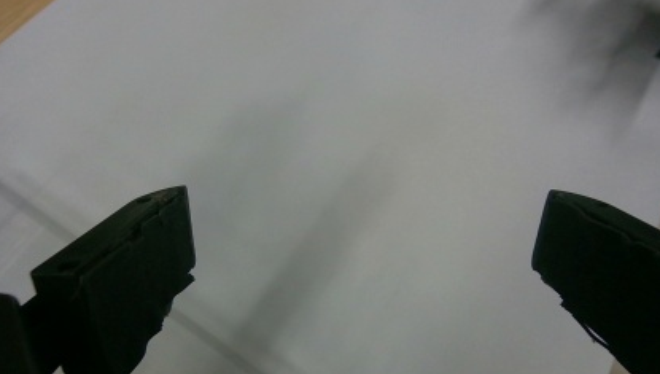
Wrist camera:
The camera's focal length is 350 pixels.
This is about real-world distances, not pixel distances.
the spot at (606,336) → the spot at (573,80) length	30.1 centimeters
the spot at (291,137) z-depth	26.0 centimeters
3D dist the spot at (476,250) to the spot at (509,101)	13.2 centimeters
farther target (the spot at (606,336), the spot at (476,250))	the spot at (476,250)
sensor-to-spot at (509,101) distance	28.6 centimeters
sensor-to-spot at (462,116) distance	27.7 centimeters
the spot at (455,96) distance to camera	28.3 centimeters
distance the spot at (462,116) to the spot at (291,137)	13.7 centimeters
